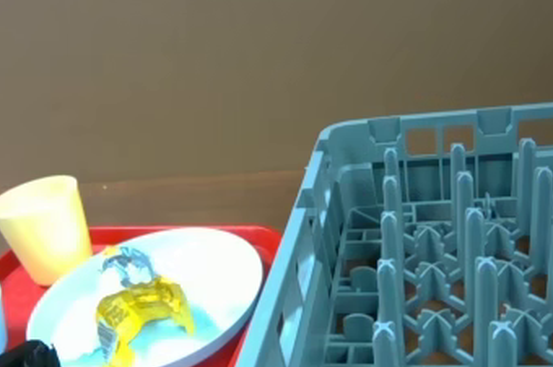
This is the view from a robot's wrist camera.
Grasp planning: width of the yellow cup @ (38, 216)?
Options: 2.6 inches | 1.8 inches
2.6 inches
